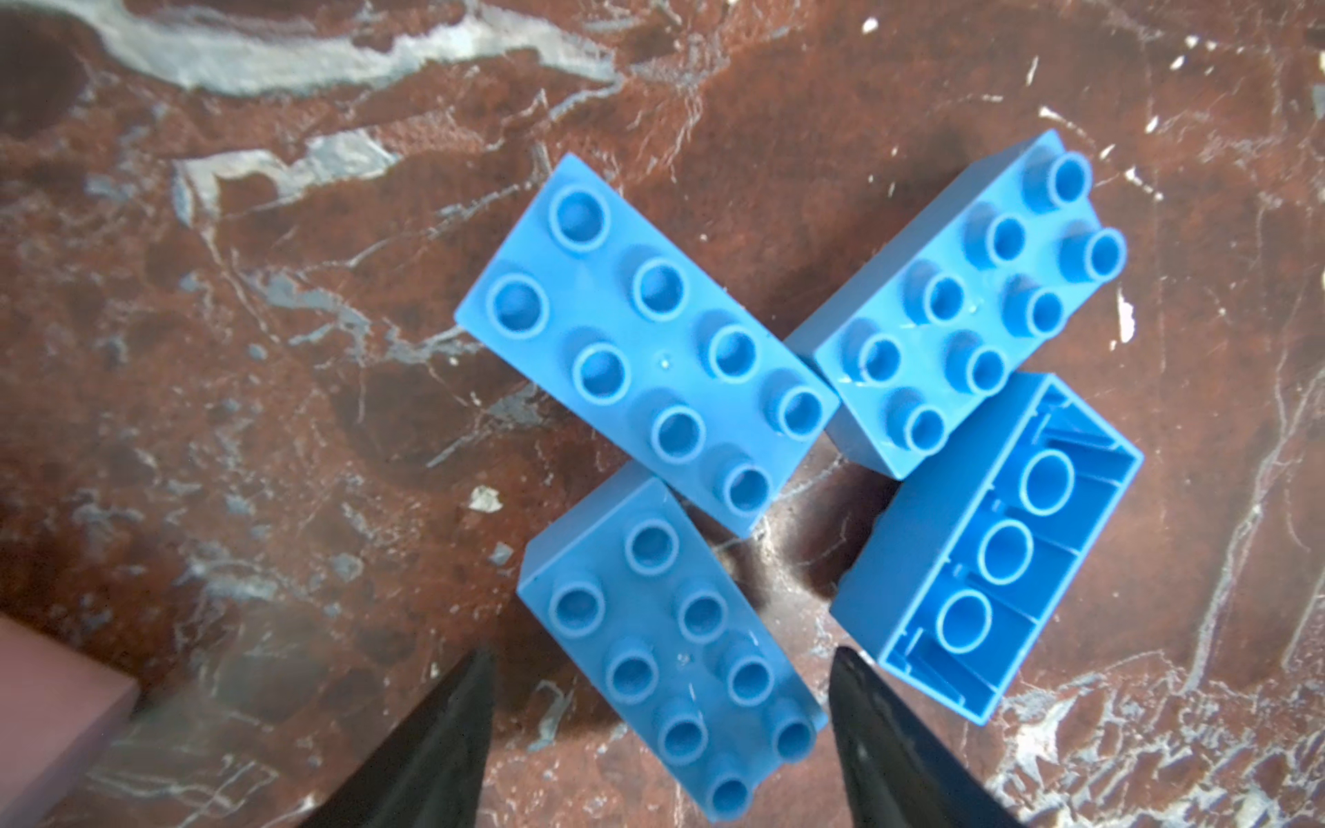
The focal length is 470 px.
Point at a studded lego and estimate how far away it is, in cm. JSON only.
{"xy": [646, 343], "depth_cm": 7.9}
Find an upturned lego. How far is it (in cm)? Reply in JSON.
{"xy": [982, 559], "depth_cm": 9.5}
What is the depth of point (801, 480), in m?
0.110
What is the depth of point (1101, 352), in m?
0.122
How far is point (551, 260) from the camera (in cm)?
7.5
